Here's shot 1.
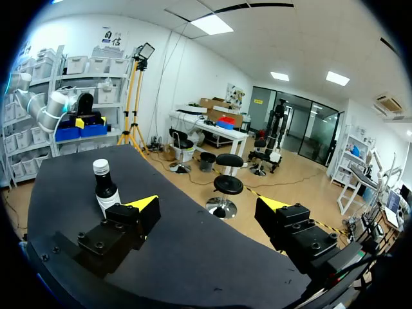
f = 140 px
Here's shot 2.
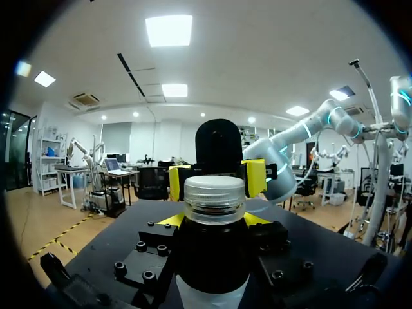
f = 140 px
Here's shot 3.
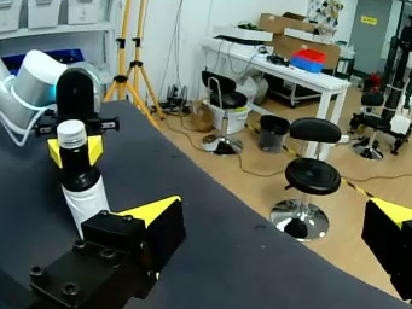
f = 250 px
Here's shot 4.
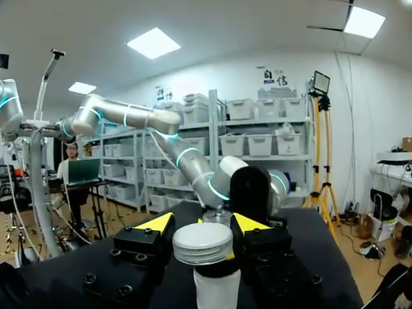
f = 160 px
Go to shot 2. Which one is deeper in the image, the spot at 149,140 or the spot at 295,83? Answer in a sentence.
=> The spot at 149,140 is the more distant one.
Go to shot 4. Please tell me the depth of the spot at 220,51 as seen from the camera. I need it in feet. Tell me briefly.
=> Around 7.4 ft.
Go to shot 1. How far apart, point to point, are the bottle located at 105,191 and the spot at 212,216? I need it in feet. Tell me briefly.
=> Roughly 1.1 ft.
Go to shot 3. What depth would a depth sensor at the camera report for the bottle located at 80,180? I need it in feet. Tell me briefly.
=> 1.0 ft.
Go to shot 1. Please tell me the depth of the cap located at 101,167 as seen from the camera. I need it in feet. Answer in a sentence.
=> It's 0.8 ft away.
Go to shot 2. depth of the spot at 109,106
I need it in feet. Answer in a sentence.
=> Its depth is about 9.5 ft.
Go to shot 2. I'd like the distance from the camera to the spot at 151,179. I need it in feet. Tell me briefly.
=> 6.2 ft or so.
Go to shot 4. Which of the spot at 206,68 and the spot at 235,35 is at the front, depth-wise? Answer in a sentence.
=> The spot at 235,35 is in front.
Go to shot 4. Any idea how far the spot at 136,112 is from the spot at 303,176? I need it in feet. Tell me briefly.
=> Around 6.9 ft, point to point.
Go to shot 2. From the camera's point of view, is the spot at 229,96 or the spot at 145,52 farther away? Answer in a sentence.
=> I'd go with the spot at 229,96.
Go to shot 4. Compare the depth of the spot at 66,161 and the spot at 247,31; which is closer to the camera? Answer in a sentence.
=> That's the spot at 66,161.
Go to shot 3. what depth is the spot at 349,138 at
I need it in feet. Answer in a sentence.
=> That's 8.3 ft.
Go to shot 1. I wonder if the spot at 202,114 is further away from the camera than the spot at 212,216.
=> Yes.
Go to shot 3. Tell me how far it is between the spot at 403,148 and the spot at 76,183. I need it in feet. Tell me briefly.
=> approx 10.3 ft
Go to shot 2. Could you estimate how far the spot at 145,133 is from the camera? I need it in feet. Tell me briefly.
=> Roughly 14.2 ft.
